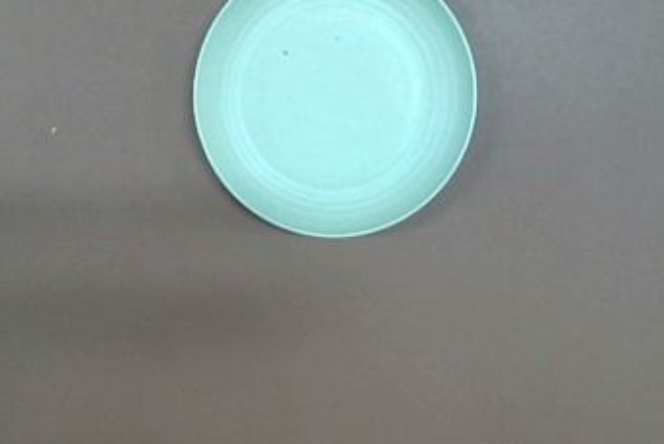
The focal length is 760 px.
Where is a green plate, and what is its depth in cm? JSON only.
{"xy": [334, 77], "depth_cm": 61.9}
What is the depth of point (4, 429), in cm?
67.0
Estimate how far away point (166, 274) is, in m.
0.647
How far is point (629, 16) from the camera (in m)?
0.607
